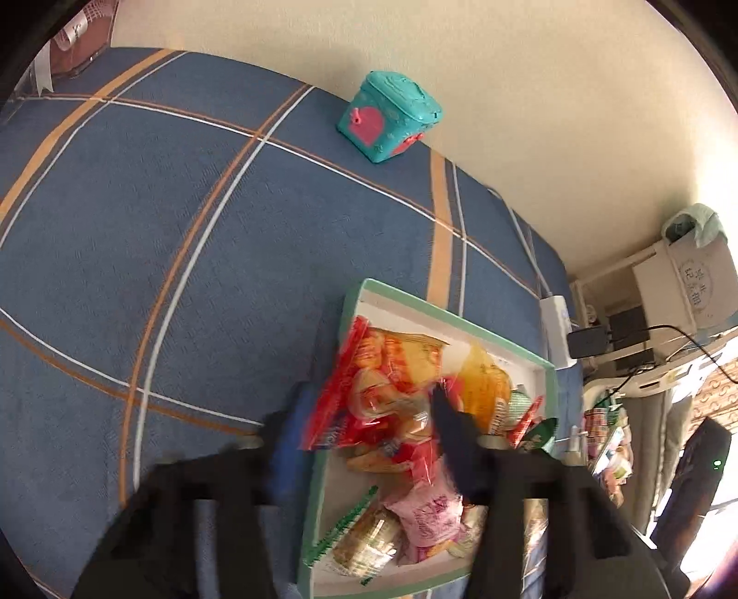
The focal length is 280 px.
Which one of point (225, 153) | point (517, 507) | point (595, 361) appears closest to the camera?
point (517, 507)

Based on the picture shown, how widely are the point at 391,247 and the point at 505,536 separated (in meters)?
0.232

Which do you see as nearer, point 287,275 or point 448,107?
point 287,275

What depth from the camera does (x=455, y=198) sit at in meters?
0.333

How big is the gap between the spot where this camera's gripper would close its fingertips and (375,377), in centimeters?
2.4

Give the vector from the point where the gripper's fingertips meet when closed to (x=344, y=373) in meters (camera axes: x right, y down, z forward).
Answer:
(-0.012, -0.004, 0.021)

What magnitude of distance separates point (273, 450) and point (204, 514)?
115 mm

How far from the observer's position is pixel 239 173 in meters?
0.189

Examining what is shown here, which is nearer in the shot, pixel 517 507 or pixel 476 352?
pixel 517 507

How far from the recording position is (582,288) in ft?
1.807

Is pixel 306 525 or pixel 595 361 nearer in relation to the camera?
pixel 306 525

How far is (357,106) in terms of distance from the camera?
232 millimetres

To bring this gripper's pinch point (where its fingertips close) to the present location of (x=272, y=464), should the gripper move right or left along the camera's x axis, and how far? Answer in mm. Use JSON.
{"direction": "left", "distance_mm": 26}

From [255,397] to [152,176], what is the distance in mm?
184

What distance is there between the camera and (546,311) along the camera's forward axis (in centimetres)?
38.0

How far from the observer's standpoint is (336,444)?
0.481 feet

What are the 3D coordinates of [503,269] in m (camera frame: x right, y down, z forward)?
(0.180, -0.063, 0.342)

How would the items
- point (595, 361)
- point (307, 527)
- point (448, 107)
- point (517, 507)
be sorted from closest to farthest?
point (517, 507) → point (307, 527) → point (448, 107) → point (595, 361)

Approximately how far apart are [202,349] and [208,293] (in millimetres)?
36

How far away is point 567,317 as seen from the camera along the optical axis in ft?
1.244

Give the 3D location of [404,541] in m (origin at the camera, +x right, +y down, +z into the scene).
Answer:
(0.026, 0.161, 0.155)

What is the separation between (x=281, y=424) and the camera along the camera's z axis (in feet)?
0.273

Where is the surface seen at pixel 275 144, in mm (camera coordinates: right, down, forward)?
(-84, -158, 215)

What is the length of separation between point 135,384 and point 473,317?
0.297 m

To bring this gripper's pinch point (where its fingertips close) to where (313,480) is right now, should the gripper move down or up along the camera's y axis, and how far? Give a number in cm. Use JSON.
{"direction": "down", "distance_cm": 6.8}

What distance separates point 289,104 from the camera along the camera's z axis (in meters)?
0.241

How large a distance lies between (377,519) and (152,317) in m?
0.184
